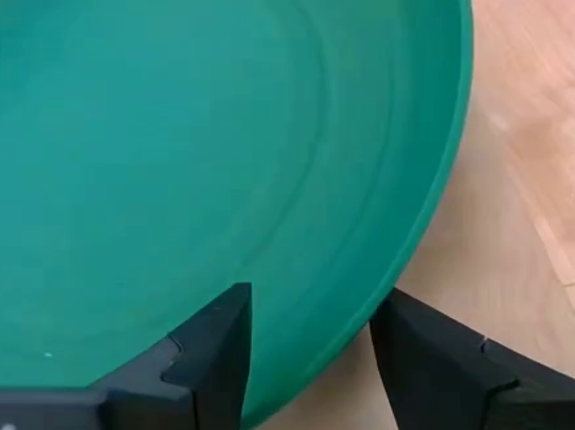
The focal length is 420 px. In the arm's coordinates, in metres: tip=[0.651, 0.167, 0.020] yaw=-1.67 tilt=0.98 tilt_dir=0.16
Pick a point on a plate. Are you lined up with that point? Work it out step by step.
Plate: at (132, 151)
Where the gripper would land if lowered straight down: (317, 313)
Error right in the picture ≈ -0.063 m
Error up in the picture ≈ 0.067 m
Picture right, in the arm's axes = (cos(yaw), sin(yaw)) = (cos(-1.67), sin(-1.67)) = (-0.099, -0.995)
Picture up, in the arm's axes = (-sin(yaw), cos(yaw)) = (0.995, -0.099)
Move = error right × picture right + error up × picture up = -0.063 × (-0.099, -0.995) + 0.067 × (0.995, -0.099) = (0.073, 0.056) m
New position = tip + move = (0.651, 0.167) + (0.073, 0.056) = (0.724, 0.223) m
Length of the move = √(0.073² + 0.056²) = 0.092 m
Lined up (within 0.02 m)? 0.092 ≥ 0.02, so no
